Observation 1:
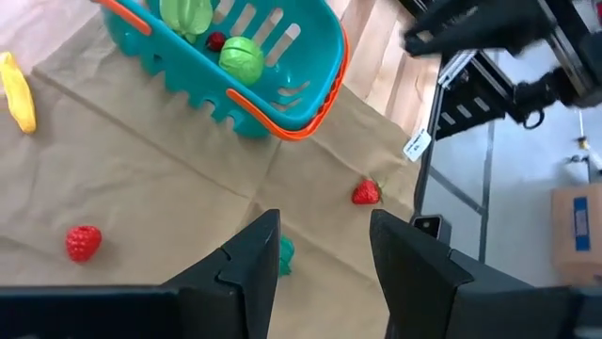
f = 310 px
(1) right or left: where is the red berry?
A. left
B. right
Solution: A.
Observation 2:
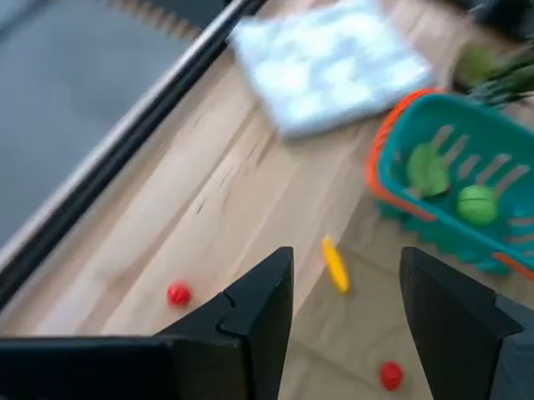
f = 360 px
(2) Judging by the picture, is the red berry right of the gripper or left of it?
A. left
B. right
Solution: B.
